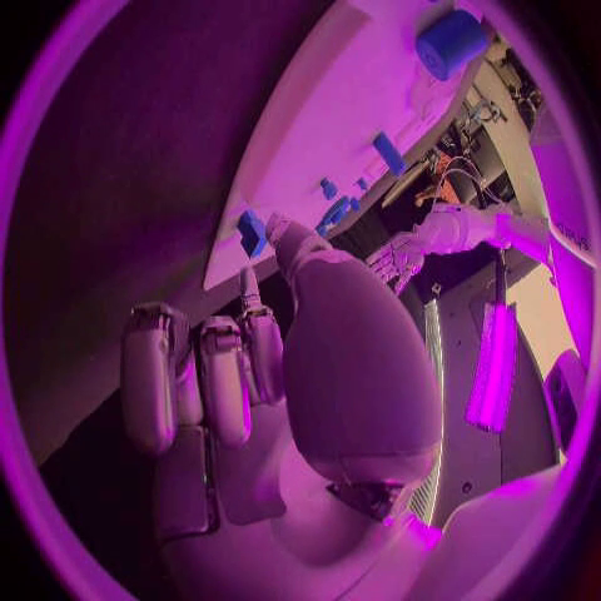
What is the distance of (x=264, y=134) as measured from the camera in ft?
0.233

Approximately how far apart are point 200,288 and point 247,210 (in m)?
0.102

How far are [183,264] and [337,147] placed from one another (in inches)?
5.63

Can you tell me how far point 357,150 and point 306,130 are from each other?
0.088 metres

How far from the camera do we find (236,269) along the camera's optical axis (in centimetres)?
20.2

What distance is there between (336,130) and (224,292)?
0.227m

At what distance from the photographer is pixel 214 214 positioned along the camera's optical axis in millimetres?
107

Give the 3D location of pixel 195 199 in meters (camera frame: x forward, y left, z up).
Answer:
(0.084, 0.061, 0.049)

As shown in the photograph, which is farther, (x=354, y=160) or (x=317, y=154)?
(x=354, y=160)

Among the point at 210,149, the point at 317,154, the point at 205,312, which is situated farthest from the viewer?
the point at 205,312

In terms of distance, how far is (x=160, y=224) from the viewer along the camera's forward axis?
76mm

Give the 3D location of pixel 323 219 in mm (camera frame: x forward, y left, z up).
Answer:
(294, -49, 119)

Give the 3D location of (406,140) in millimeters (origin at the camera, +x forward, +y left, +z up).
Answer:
(202, -187, 219)

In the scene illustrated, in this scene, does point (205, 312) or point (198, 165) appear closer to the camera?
point (198, 165)

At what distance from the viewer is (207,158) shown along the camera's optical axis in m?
0.069

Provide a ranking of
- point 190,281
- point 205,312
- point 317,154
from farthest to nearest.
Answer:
1. point 205,312
2. point 190,281
3. point 317,154

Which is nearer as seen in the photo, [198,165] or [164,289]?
[198,165]

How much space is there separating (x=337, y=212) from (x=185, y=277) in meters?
0.250

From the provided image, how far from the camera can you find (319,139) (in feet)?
0.284

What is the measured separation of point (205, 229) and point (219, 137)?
0.061 meters

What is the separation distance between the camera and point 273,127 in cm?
6.7

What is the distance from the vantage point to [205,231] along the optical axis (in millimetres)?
113

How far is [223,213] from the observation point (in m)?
0.109
